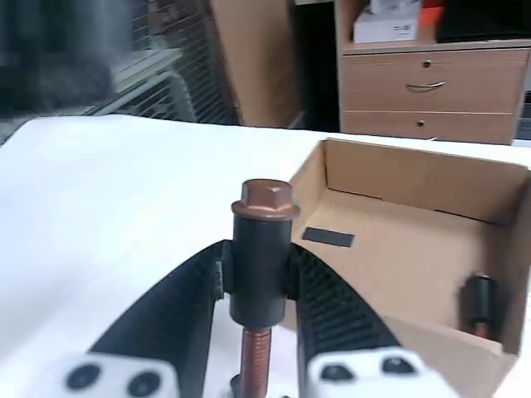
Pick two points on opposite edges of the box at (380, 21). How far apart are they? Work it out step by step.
Actual size ≈ 22.4 cm
Opposite edges: (354, 23), (418, 20)
Apparent size = √((418 − 354)² + (23 − 20)²) = 64 px
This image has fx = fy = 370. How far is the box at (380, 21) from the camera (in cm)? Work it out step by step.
Depth = focal length × actual size / apparent size = 370 × 22.4 / 64 = 129.5 cm
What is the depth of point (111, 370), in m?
0.072
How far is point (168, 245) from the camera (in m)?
0.401
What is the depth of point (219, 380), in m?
0.271
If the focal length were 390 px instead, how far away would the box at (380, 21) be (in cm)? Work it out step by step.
Depth = focal length × actual size / apparent size = 390 × 22.4 / 64 = 136.5 cm
